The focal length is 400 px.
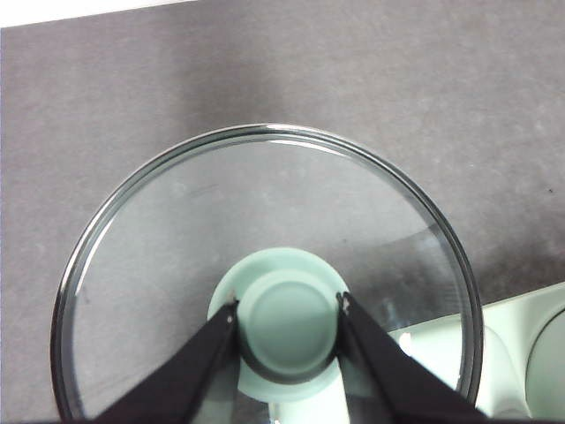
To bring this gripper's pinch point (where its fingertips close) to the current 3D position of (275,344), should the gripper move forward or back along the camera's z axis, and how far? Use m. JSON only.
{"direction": "back", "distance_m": 0.019}

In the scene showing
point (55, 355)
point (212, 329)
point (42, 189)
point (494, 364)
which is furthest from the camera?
point (42, 189)

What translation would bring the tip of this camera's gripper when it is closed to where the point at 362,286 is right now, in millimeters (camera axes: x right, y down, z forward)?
(65, 37, 236)

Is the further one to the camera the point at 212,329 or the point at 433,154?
the point at 433,154

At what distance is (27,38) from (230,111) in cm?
21.7

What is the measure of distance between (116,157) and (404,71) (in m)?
0.311

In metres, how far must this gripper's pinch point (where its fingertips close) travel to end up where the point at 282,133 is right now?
0.076

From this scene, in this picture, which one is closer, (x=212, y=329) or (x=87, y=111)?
(x=212, y=329)

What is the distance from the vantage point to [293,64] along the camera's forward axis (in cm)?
42.5

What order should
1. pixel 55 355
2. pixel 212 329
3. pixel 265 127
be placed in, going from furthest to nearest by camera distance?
pixel 265 127, pixel 55 355, pixel 212 329

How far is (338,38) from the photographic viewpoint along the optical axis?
440mm

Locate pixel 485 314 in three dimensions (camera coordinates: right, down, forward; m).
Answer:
(0.154, 0.080, 0.316)

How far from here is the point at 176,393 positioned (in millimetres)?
74

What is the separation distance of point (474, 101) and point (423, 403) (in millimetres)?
433

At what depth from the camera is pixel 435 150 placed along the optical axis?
0.414 meters

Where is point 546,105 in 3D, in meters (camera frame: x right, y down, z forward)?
(0.283, -0.117, 0.441)

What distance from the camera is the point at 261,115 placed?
0.406 metres

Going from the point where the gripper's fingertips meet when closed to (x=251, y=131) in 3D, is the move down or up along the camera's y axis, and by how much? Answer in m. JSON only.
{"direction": "up", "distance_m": 0.063}

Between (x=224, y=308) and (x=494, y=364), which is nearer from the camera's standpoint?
(x=224, y=308)

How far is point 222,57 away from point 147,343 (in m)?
0.287

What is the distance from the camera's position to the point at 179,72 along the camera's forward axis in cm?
40.9

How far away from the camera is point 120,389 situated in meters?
0.326

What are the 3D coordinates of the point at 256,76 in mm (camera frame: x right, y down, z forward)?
(-34, -141, 417)

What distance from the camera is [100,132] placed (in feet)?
1.256

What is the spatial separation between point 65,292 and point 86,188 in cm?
25.4

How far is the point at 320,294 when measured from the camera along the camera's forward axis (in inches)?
4.28

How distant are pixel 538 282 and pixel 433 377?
1.233 feet
